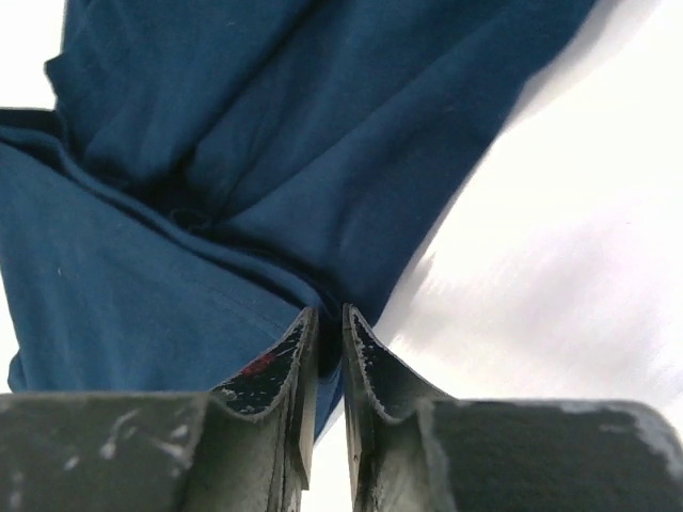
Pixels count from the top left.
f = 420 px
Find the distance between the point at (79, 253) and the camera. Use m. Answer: 0.205 m
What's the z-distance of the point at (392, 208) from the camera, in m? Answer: 0.136 m
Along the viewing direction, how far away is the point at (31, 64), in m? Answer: 0.261 m
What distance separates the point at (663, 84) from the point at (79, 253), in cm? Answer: 23.7 cm
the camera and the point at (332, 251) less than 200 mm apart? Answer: Yes
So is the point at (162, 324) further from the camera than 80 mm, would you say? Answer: Yes
